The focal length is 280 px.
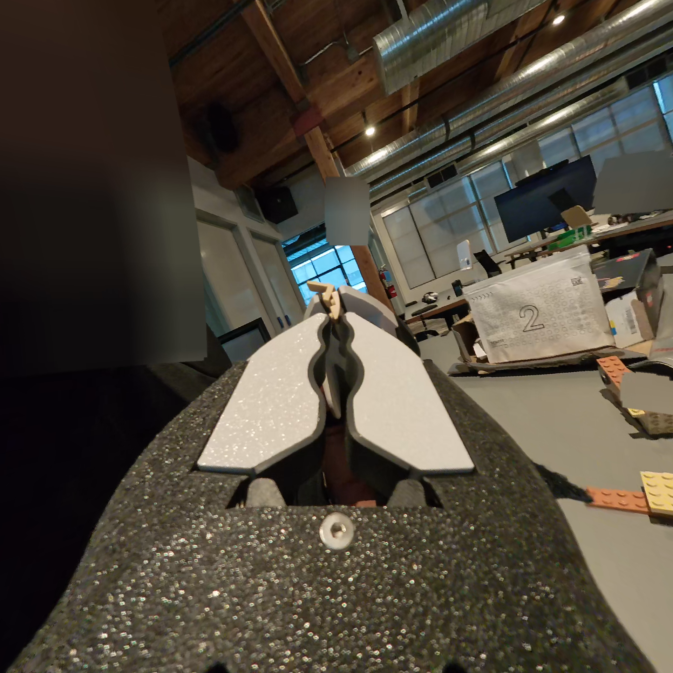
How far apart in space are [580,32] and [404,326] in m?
6.408

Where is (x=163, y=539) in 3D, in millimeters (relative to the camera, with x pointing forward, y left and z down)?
(52, 32, 37)

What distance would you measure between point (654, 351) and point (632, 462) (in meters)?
0.205

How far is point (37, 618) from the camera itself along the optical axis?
0.142m

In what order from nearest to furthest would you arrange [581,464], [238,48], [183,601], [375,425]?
1. [183,601]
2. [375,425]
3. [581,464]
4. [238,48]

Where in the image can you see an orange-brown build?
(615,367)

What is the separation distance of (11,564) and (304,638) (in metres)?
0.204

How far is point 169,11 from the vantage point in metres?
1.991

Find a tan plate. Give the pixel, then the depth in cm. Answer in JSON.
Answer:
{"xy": [661, 493], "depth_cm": 17.2}

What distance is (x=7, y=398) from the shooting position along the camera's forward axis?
0.533ft

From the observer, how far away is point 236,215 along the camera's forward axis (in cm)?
347.1

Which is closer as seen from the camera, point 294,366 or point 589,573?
point 589,573

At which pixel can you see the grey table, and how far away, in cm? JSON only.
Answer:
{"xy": [510, 419], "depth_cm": 32.6}

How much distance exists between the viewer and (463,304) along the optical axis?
6.234 ft

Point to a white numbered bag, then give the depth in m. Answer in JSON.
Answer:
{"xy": [535, 320], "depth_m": 0.429}

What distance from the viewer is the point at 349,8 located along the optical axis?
2523mm

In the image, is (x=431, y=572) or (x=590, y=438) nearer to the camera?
(x=431, y=572)

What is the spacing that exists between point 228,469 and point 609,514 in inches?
9.92

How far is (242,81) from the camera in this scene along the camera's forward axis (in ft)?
9.126

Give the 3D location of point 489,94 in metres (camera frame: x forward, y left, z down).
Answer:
(3.971, -2.152, -3.409)

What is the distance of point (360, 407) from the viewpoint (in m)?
0.079
